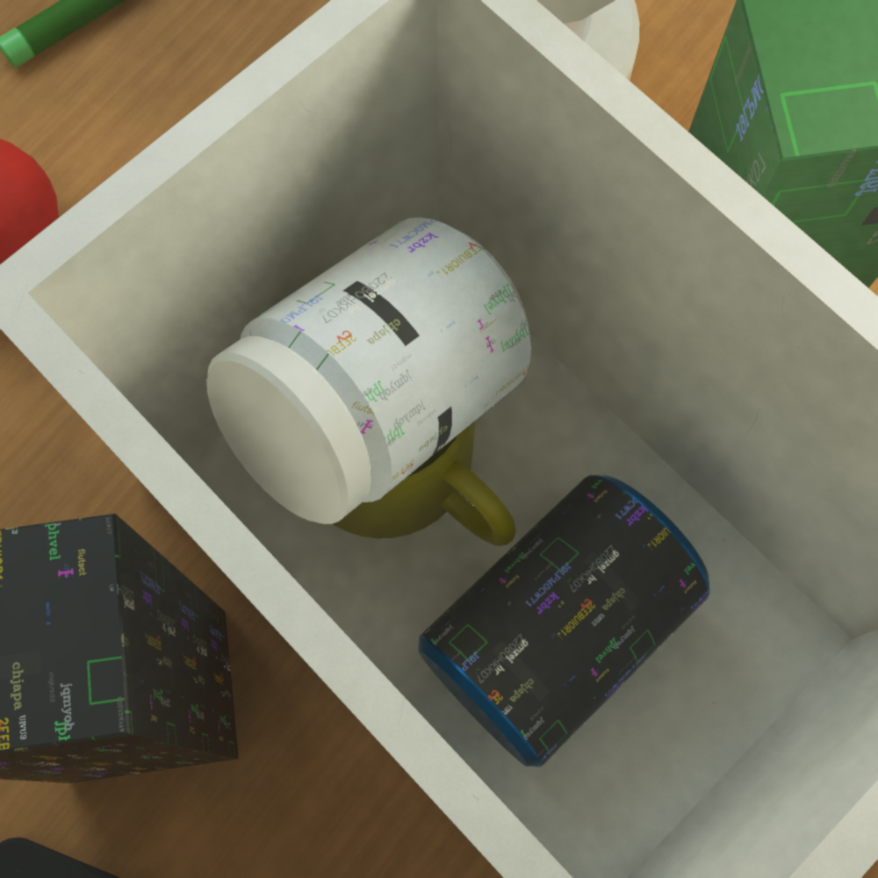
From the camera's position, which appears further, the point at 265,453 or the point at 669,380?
the point at 669,380

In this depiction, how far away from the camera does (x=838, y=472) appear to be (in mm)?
447

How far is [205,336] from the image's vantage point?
491 mm

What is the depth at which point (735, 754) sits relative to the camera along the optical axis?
543 millimetres

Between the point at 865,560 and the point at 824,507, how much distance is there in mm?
28

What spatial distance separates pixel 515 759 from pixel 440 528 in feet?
0.364

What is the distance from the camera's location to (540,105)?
0.423 metres

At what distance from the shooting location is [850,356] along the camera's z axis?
382mm

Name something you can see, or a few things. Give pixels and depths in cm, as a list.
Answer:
- can (566, 616): 48.7 cm

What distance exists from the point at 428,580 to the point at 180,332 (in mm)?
172

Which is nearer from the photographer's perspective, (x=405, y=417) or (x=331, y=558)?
(x=405, y=417)

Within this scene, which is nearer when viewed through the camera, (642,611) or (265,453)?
(265,453)

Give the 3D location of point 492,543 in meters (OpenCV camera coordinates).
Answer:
(0.023, 0.046, 0.533)

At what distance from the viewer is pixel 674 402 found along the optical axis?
520mm

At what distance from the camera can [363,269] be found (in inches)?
16.99

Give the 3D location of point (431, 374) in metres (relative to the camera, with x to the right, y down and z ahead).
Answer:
(-0.003, -0.022, 0.420)

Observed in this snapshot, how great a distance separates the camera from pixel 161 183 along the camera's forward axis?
1.259ft

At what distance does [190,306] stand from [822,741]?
0.917ft
